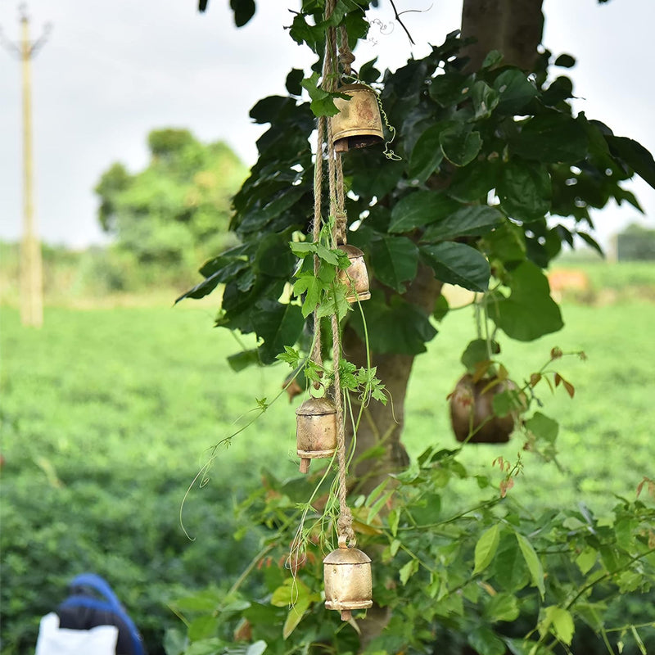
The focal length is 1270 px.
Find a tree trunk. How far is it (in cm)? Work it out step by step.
Pixel: (385, 418)
Opposite edges: (362, 648), (421, 264)
Size in pixels = sqrt((421 - 362)^2 + (648 - 264)^2) = 389 px
True size ≈ 84.4 cm
Depth = focal length * true size / size in pixels = 1270 * 84.4 / 389 = 275.5 cm
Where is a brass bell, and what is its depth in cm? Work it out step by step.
Pixel: (315, 431)
Opposite edges: (308, 472), (320, 398)
Size in pixels = sqrt((320 - 308)^2 + (472 - 398)^2) = 75 px
True size ≈ 11.0 cm
Depth = focal length * true size / size in pixels = 1270 * 11.0 / 75 = 186.3 cm
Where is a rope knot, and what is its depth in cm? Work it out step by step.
Pixel: (345, 530)
Opposite edges: (345, 508), (347, 547)
Size in pixels = sqrt((347 - 345)^2 + (547 - 508)^2) = 39 px
True size ≈ 5.9 cm
Depth = focal length * true size / size in pixels = 1270 * 5.9 / 39 = 192.1 cm
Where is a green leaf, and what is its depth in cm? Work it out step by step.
Pixel: (394, 325)
Opposite edges: (354, 312), (431, 338)
Size in pixels = sqrt((431 - 354)^2 + (338 - 312)^2) = 81 px
True size ≈ 16.2 cm
Depth = focal length * true size / size in pixels = 1270 * 16.2 / 81 = 254.0 cm
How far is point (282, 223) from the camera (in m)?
2.376
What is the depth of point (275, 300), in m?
2.312
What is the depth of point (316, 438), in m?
1.859
